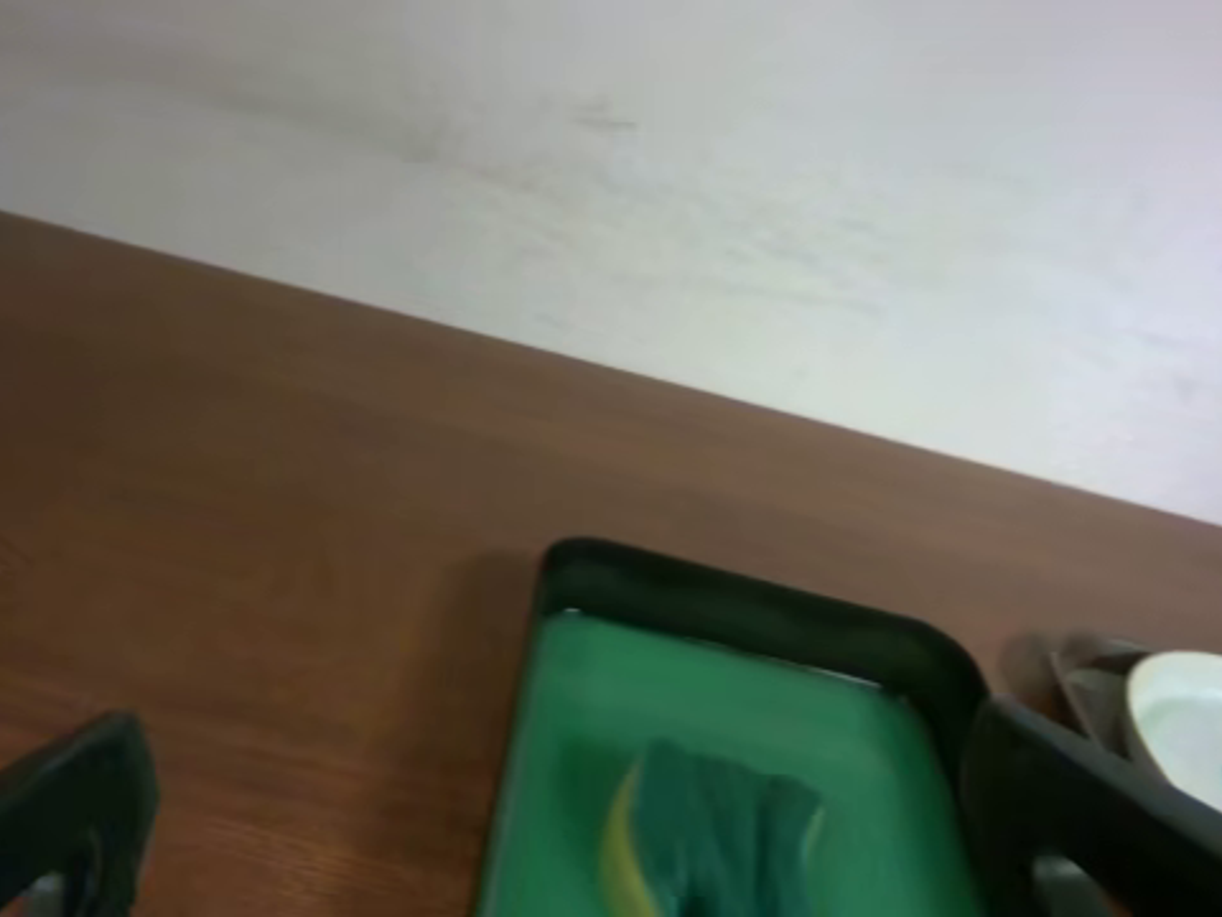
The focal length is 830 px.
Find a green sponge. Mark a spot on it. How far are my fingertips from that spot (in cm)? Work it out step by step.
Where the fingertips would meet: at (556, 752), depth ≈ 9.5 cm
Green sponge: at (711, 824), depth ≈ 25.8 cm
Ahead = object depth - fingertip depth = 25.8 - 9.5 = 16.3 cm
Right of the fingertips ≈ 4.7 cm
Down from the fingertips ≈ 8.0 cm
Total distance = √(ahead² + right² + down²) = √(16.3² + 4.7² + 8.0²) = 18.8 cm
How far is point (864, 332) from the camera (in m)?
0.608
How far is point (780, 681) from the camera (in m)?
0.360
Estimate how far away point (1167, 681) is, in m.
0.421
